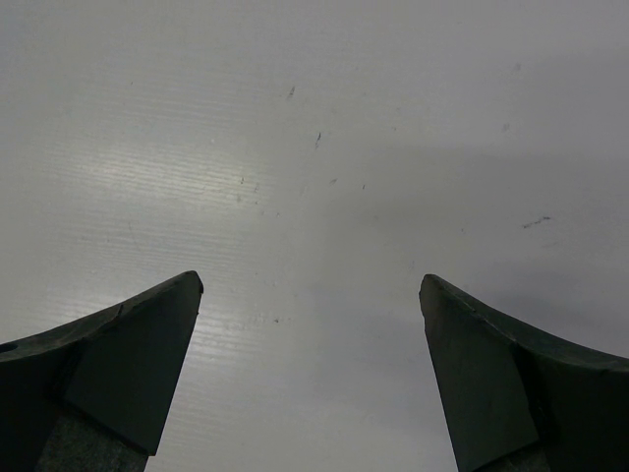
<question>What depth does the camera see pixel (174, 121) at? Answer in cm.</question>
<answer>26.0 centimeters.</answer>
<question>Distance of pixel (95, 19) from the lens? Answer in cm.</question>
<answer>26.3 centimeters.</answer>
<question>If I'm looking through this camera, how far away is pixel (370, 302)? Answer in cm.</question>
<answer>25.1 centimeters.</answer>
